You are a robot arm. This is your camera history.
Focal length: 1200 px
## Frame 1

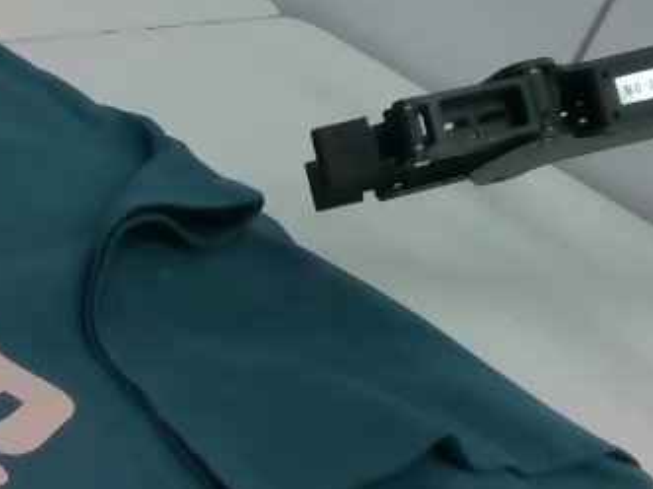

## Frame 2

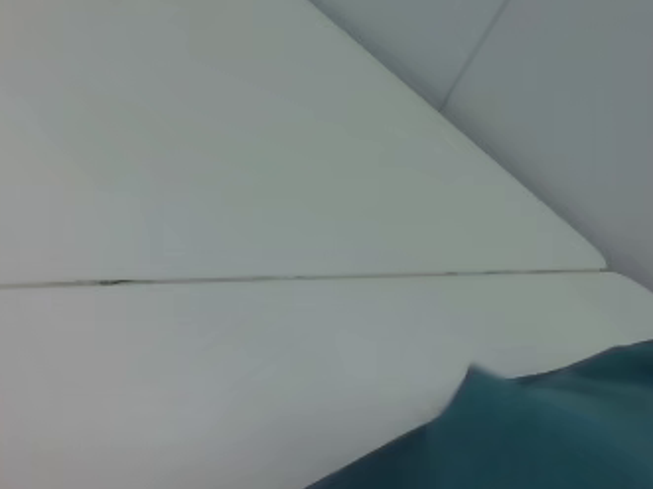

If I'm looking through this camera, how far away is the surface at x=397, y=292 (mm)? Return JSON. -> {"estimate_mm": 605}
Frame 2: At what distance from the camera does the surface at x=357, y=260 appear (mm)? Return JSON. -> {"estimate_mm": 612}
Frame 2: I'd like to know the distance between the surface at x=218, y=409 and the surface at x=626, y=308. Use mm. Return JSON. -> {"estimate_mm": 411}
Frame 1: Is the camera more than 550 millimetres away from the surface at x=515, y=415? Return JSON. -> {"estimate": false}
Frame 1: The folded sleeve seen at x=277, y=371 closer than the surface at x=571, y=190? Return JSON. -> {"estimate": true}
